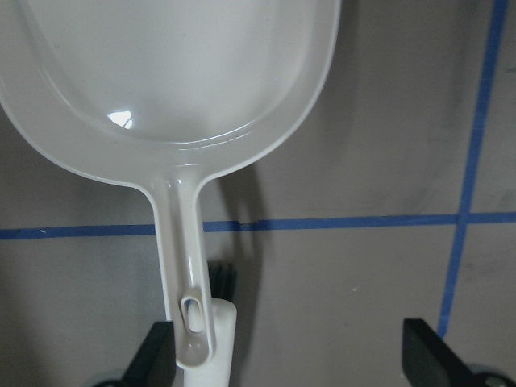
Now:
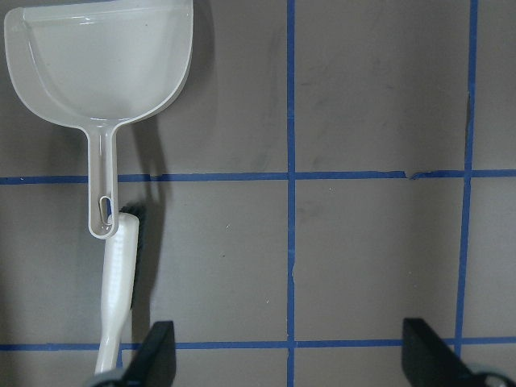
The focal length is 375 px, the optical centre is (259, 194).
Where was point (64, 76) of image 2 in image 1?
[85, 67]
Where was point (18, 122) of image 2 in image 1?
[19, 147]
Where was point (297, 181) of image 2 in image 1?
[469, 226]
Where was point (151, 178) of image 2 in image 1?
[242, 226]
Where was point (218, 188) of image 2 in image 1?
[344, 238]
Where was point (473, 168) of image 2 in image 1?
out of view
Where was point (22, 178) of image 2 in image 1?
[42, 229]
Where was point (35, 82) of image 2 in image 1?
[38, 84]
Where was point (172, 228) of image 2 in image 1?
[272, 292]
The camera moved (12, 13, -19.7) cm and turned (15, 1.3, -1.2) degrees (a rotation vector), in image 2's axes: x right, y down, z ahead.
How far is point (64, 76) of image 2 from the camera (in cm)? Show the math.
Match in image 1: (85, 67)
Lens distortion: small
Without the rotation = (85, 67) rotated by (-15, -1.3, 1.2) degrees = (86, 165)
Parallax in y = 165 - 76 = 89 px
Pixels from centre = 165 - 194 = -29 px
Depth = (focal length × move down - pixels from centre × move ahead) / parallax = (375 × 13 - (-29) × (-19.7)) / 89 = (4875 - 571.3) / 89 = 4303.7 / 89 = 48.4 cm
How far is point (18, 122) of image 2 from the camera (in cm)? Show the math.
Match in image 1: (19, 147)
Lens distortion: small
Without the rotation = (19, 147) rotated by (-15, -1.3, 1.2) degrees = (7, 241)
Parallax in y = 241 - 122 = 119 px
Pixels from centre = 241 - 194 = 47 px
Depth = (focal length × move down - pixels from centre × move ahead) / parallax = (375 × 13 - 47 × (-19.7)) / 119 = (4875 - (-925.9)) / 119 = 5800.9 / 119 = 48.7 cm
